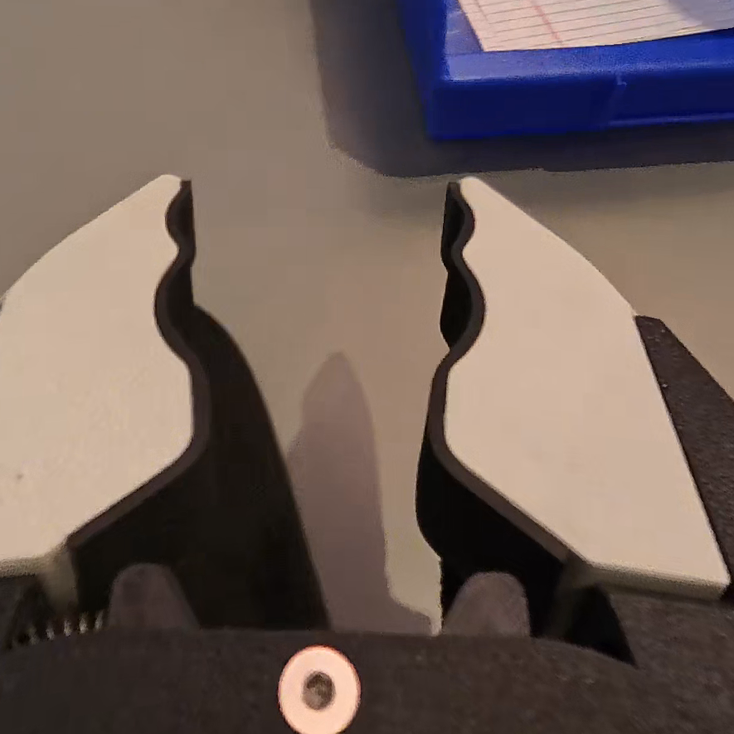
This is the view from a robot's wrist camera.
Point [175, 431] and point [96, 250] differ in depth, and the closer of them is point [175, 431].
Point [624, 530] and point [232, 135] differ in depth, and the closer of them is point [624, 530].
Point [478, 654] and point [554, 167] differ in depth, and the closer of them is point [478, 654].
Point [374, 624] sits 196 millimetres from the camera.
